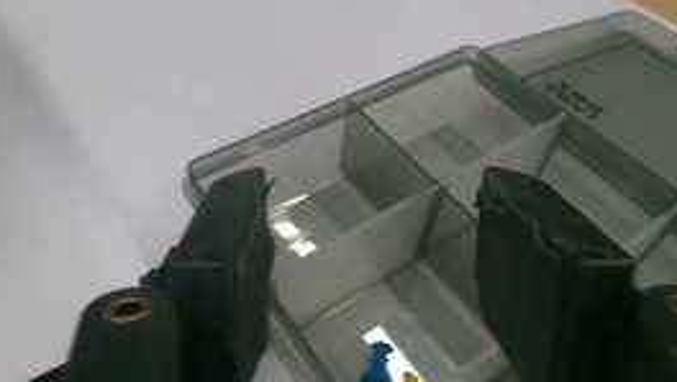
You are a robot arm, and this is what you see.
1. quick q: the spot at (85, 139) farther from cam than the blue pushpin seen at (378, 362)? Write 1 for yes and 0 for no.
1
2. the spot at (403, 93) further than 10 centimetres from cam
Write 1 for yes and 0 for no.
1
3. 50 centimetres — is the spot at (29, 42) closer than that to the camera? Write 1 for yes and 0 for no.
1
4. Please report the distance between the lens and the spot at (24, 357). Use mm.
174 millimetres
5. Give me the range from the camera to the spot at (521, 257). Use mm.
80 millimetres
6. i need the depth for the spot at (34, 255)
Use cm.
19.8 centimetres
